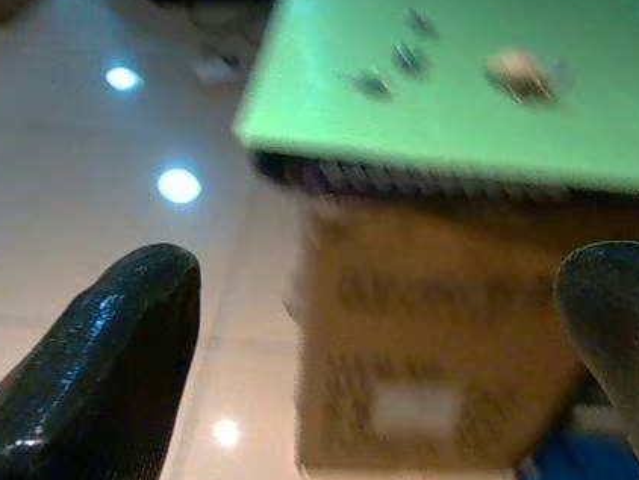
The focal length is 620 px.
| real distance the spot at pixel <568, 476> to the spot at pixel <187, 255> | 883 millimetres |
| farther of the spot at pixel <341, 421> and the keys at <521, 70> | the spot at pixel <341, 421> |
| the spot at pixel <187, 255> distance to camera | 99 millimetres |
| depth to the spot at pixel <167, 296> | 86 millimetres |
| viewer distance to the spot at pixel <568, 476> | 837 millimetres |
